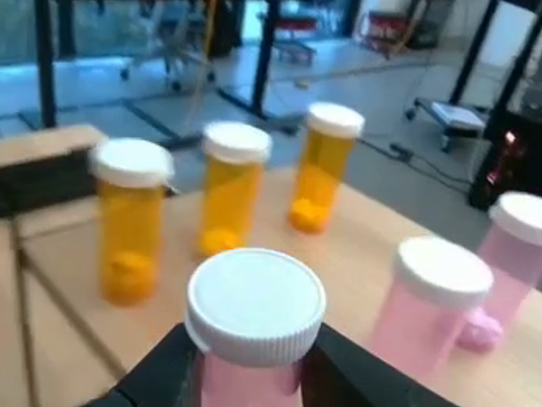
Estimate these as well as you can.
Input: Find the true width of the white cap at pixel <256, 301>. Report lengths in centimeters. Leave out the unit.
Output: 2.4
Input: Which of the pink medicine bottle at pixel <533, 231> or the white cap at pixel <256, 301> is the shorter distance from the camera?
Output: white cap
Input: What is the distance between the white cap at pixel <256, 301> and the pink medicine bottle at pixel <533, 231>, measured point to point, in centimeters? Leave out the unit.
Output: 13.9
